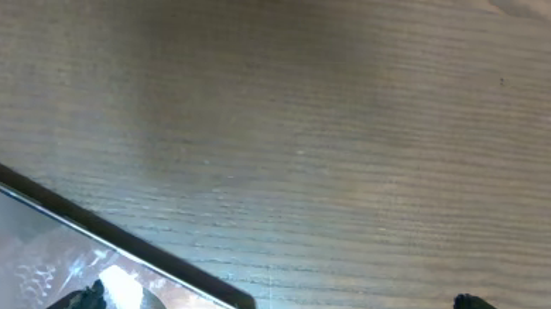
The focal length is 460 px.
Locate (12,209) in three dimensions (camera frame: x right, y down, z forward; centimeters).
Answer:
(-10.9, 2.3, 19.3)

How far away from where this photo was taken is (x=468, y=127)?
0.793 ft

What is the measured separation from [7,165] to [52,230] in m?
0.035

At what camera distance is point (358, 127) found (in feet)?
0.754

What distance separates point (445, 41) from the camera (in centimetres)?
23.7

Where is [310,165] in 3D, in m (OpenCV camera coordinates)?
(0.017, 0.006, 0.226)

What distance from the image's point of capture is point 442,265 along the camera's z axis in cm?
24.2

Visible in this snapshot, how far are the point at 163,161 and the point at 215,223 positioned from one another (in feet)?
0.124

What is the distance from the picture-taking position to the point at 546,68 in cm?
25.0

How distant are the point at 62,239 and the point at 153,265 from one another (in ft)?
0.131

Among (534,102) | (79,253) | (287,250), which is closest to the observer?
(79,253)

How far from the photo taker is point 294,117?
0.224 meters

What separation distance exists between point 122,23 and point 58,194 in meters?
0.081

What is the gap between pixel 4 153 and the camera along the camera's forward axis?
0.200 meters

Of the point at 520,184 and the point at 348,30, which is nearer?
the point at 348,30

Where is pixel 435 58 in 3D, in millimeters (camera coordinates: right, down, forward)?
(83, -50, 237)

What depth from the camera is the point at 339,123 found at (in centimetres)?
22.8

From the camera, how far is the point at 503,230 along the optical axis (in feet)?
0.815

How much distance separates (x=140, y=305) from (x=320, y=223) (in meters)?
0.091

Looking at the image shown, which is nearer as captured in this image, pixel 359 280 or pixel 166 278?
pixel 166 278

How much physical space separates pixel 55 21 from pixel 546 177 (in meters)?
0.262

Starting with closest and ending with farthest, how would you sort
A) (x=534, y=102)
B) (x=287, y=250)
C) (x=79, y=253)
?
(x=79, y=253)
(x=287, y=250)
(x=534, y=102)

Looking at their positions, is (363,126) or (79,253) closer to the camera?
(79,253)
